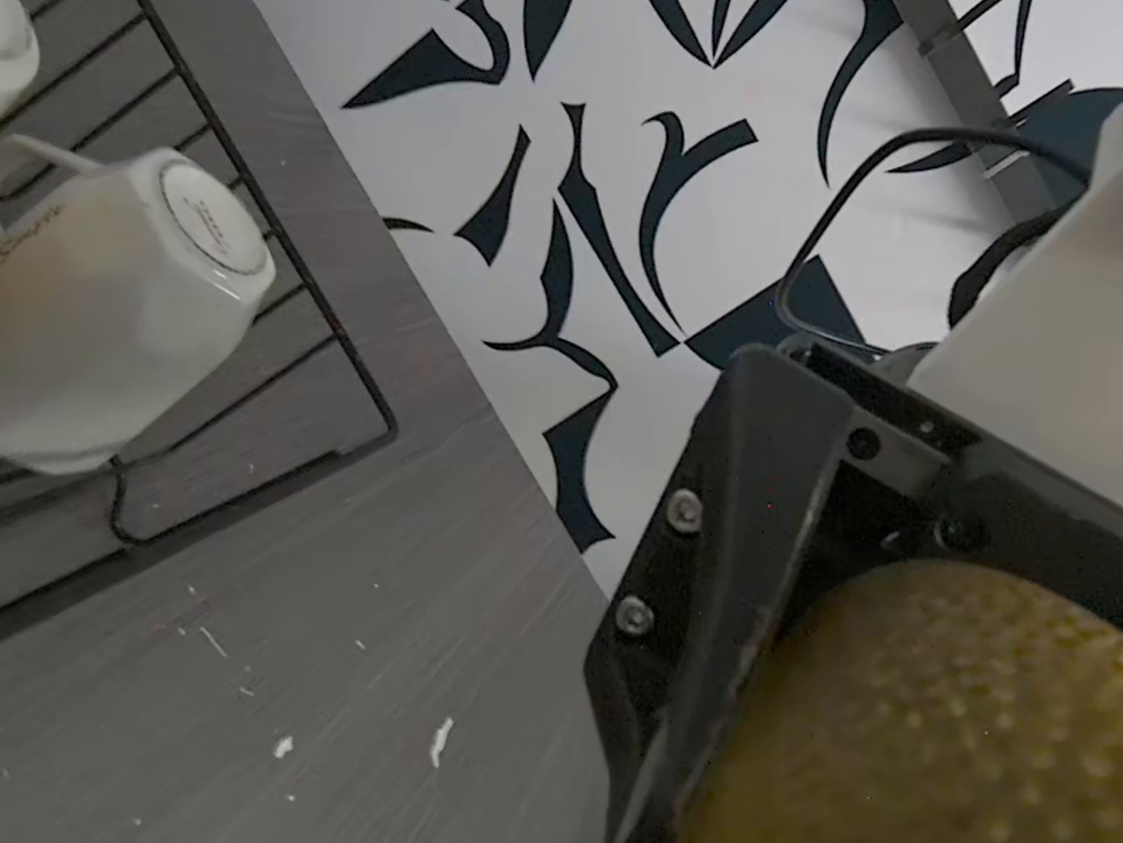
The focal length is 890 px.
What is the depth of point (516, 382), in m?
0.831
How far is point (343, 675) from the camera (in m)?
0.477
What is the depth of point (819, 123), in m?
0.720
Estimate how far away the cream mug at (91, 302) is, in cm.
32.1
